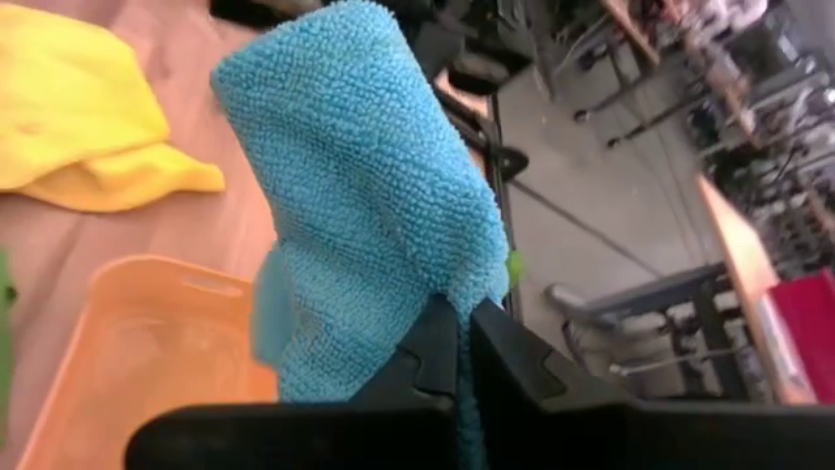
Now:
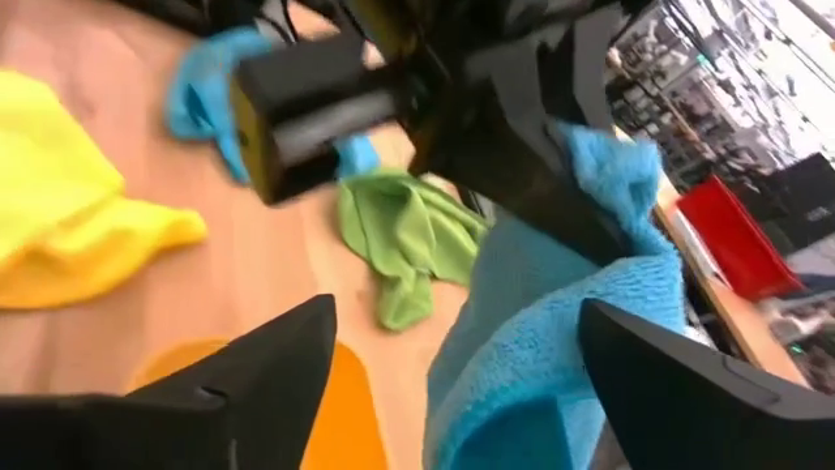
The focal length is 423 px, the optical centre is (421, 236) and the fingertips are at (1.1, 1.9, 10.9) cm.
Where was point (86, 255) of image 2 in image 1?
[117, 178]
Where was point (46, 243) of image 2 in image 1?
[88, 161]
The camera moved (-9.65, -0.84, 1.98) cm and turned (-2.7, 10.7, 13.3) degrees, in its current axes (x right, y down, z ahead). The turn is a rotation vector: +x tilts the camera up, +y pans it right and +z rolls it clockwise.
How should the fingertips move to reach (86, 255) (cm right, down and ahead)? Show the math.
Match in image 1: (117, 178)
Lens distortion: small
With the camera's turn undone = (117, 178) rotated by (2.7, -10.7, -13.3) degrees = (-34, 241)
Shift in x = -34 - 86 = -120 px
Pixels from centre = -34 - 421 = -455 px
Depth = (focal length × move right - pixels from centre × move ahead) / shift = (423 × (-9.65) - (-455) × 1.98) / (-120) = (-4081.95 - (-900.9)) / (-120) = -3181.05 / (-120) = 26.5 cm
Right of the camera ≈ -21.3 cm
Down from the camera ≈ 1.2 cm
From the fingertips = (right, down, depth) - fingertips = (-21.3, 1.2, 26.5) - (1.1, 1.9, 10.9) = (-22.4, -0.7, 15.6) cm
Is that point where the fingertips would close? no
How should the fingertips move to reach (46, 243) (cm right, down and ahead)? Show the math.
Match in image 1: (88, 161)
Lens distortion: small
With the camera's turn undone = (88, 161) rotated by (2.7, -10.7, -13.3) degrees = (-80, 229)
Shift in x = -80 - 46 = -126 px
Pixels from centre = -80 - 421 = -501 px
Depth = (focal length × move right - pixels from centre × move ahead) / shift = (423 × (-9.65) - (-501) × 1.98) / (-126) = (-4081.95 - (-991.98)) / (-126) = -3089.97 / (-126) = 24.5 cm
Right of the camera ≈ -22.0 cm
Down from the camera ≈ 0.4 cm
From the fingertips = (right, down, depth) - fingertips = (-22.0, 0.4, 24.5) - (1.1, 1.9, 10.9) = (-23.1, -1.5, 13.6) cm
Is that point where the fingertips would close? no
